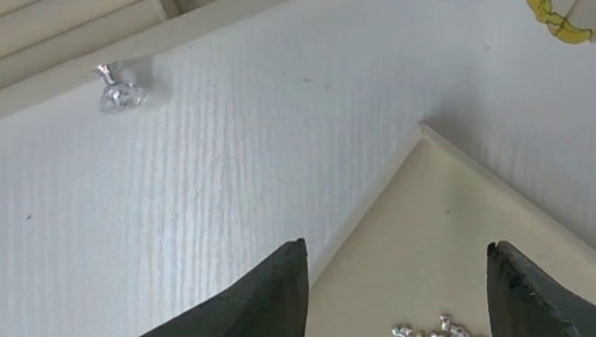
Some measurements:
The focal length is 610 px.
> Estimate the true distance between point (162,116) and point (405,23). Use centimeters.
11.0
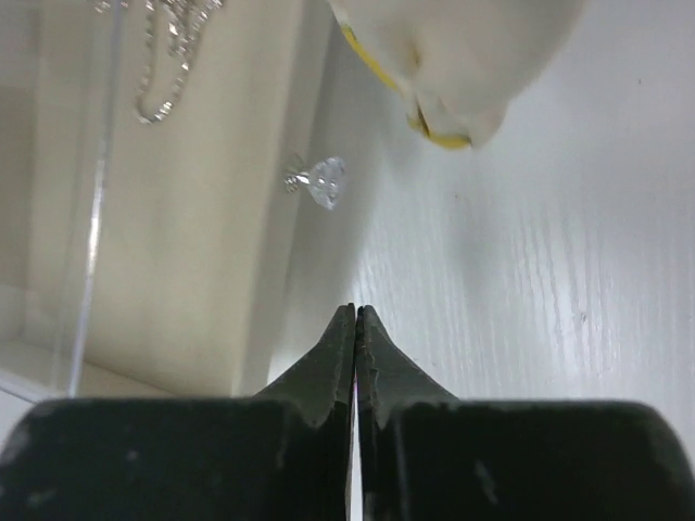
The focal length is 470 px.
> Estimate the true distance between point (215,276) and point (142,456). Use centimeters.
18.4
